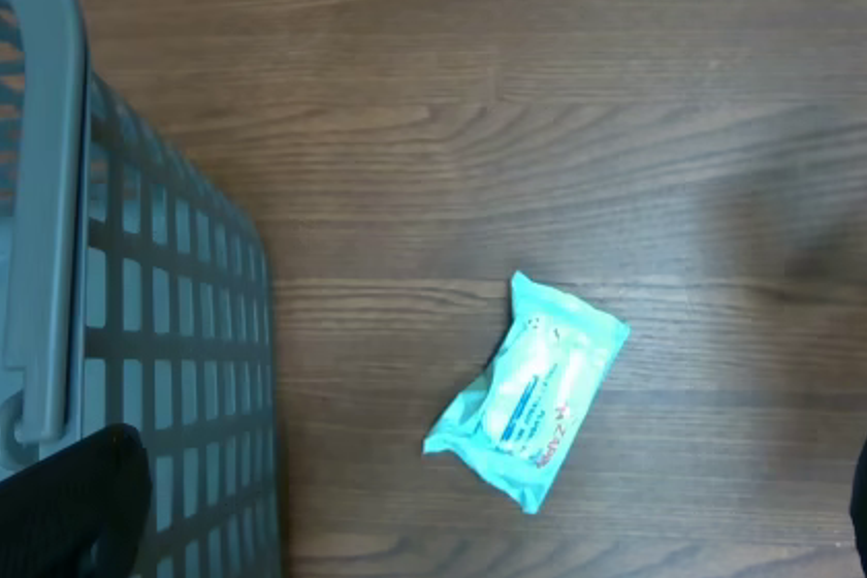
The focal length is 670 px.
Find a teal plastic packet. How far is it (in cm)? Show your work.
Pixel: (508, 424)
Opposite edges: (481, 477), (575, 298)
Size in pixels = √((575 - 481)² + (477 - 298)²) = 202 px
True size ≈ 12.3 cm
Depth = focal length · true size / size in pixels = 670 · 12.3 / 202 = 40.8 cm
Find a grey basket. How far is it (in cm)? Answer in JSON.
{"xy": [48, 310], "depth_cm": 16.8}
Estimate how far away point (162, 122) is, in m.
0.49
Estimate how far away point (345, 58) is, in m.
0.49
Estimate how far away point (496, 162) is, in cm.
46.4
